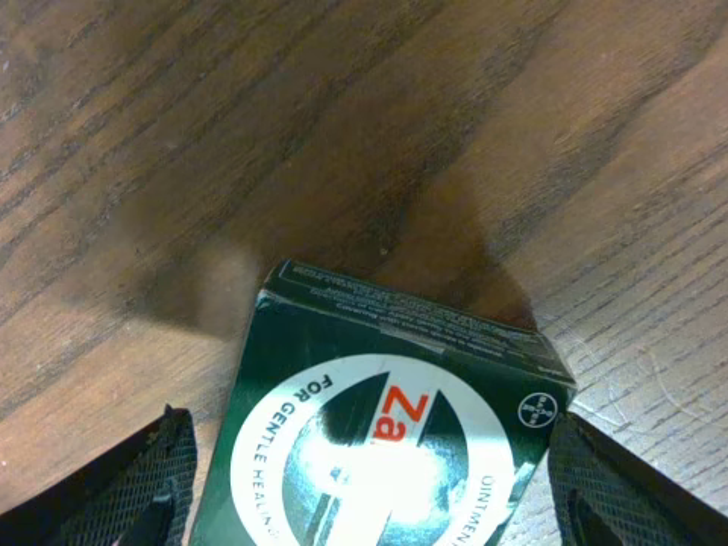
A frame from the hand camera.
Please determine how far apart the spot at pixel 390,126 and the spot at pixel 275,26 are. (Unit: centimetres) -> 3.1 centimeters.
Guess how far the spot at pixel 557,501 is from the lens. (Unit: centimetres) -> 9.1 centimeters.
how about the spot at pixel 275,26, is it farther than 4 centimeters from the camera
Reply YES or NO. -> YES.
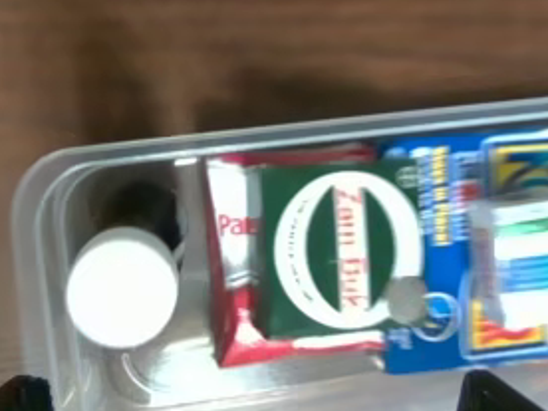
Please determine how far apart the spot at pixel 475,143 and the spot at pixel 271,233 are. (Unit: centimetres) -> 10.6 centimeters.
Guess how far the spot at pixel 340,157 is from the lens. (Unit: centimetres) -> 23.8 centimeters.
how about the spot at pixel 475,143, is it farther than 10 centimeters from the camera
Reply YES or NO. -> YES.
